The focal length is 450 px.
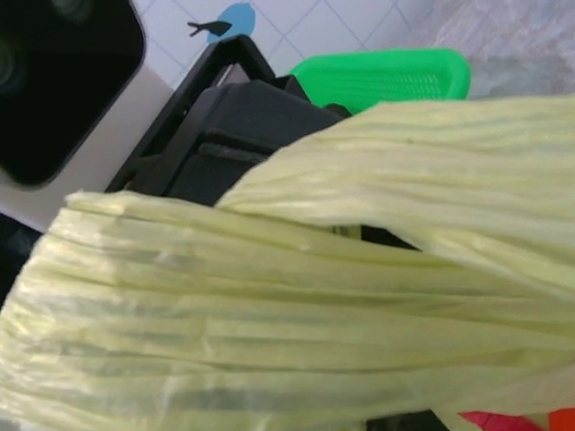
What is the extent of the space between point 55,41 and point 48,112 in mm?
12

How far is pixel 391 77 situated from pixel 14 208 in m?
0.414

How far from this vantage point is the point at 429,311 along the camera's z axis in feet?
0.218

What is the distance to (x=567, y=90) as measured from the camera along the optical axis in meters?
0.381

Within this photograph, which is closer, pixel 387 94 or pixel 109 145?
pixel 109 145

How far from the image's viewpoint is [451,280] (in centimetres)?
6.7

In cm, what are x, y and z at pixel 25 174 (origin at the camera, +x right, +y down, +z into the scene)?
(-4.4, -0.7, 7.5)

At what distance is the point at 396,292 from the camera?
2.61 inches

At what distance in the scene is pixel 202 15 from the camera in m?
0.616

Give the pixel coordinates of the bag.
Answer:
(275,321)

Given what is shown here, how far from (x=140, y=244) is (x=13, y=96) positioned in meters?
0.032

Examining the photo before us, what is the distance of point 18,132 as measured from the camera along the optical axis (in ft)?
0.237

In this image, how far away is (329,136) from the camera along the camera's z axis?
3.63 inches

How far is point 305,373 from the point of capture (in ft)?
0.198

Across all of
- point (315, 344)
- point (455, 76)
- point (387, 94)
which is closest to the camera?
point (315, 344)

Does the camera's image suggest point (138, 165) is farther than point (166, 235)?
Yes

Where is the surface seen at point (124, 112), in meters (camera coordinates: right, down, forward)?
(-0.042, -0.026, 0.115)
